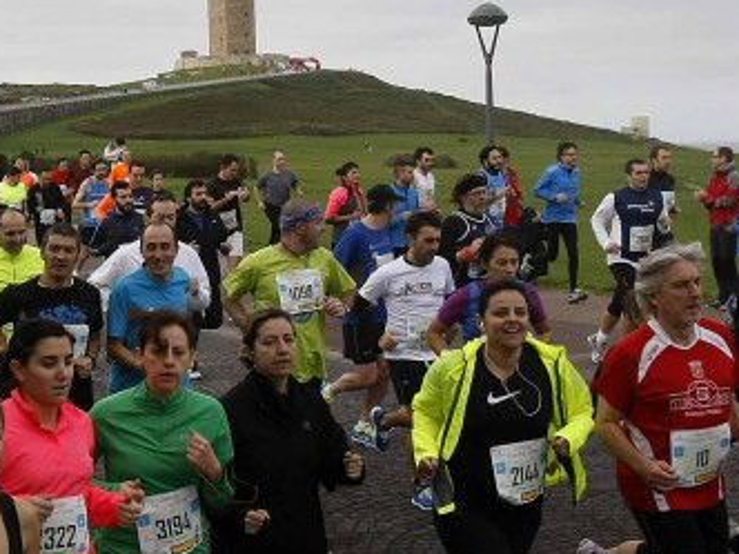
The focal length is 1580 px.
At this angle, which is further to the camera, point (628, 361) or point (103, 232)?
point (103, 232)

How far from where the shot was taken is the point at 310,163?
56.7 metres

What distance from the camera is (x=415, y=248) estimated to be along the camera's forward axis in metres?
10.4

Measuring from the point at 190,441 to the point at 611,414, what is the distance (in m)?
1.88

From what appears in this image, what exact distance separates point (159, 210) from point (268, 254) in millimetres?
811

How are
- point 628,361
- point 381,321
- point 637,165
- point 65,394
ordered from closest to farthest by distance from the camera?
point 65,394 < point 628,361 < point 381,321 < point 637,165

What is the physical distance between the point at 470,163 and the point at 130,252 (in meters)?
46.1

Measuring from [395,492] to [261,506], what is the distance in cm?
500

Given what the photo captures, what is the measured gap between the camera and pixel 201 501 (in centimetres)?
558

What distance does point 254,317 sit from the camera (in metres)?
5.95

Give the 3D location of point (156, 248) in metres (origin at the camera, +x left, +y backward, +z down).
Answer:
(1.20, -8.89, -0.16)

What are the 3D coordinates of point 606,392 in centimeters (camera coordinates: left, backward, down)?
(-96, -643, 47)

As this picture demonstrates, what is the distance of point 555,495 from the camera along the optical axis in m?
10.5

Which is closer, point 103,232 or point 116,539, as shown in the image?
point 116,539

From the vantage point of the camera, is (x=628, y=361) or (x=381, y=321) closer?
(x=628, y=361)

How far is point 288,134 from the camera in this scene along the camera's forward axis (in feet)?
252

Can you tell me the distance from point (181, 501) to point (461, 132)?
246 ft

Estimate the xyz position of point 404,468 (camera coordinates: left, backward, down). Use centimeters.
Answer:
(-25, -1148, 140)

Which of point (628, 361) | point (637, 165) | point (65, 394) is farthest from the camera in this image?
point (637, 165)

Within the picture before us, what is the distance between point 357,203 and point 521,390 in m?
11.9

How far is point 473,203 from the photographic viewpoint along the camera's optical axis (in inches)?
502

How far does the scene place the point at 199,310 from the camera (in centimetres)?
1055

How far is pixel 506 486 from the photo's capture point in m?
6.00
